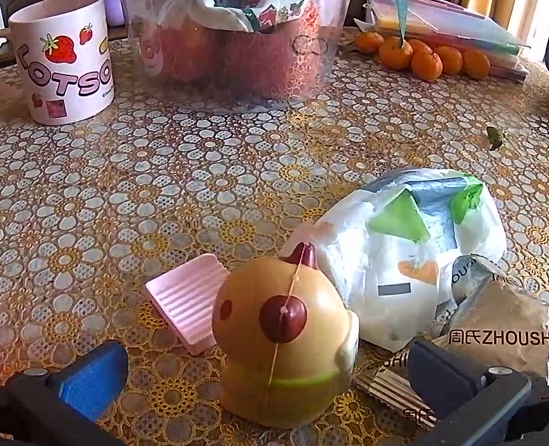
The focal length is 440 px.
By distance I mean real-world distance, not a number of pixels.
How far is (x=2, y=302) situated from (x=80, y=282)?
46mm

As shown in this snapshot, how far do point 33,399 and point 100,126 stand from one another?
0.28 meters

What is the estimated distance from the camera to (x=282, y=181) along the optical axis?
0.28 m

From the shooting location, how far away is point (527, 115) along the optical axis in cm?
40.0

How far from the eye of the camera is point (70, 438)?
0.215 ft

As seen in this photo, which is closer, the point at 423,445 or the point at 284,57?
the point at 423,445

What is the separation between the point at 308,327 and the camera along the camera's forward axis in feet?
0.40

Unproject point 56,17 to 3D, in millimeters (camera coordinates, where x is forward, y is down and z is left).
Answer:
(264, -151, 156)

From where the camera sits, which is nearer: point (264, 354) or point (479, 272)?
point (264, 354)

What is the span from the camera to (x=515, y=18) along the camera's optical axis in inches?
53.23

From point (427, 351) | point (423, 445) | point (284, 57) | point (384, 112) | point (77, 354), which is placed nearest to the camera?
point (423, 445)

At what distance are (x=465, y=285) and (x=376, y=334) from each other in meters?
0.05

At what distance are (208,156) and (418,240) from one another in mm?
161

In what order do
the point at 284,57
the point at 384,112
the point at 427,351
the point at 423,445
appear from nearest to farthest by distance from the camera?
1. the point at 423,445
2. the point at 427,351
3. the point at 284,57
4. the point at 384,112

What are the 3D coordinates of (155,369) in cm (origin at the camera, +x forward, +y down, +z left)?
(17.8, 6.3, 5.2)

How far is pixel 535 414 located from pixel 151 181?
250mm

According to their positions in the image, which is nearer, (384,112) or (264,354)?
(264,354)

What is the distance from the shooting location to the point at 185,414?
164mm

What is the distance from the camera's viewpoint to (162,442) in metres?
0.15

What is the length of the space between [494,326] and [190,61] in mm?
296

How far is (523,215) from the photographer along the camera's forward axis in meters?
0.27

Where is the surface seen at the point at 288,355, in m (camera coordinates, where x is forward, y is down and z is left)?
(0.122, 0.038, -0.004)

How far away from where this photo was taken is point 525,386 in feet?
0.26
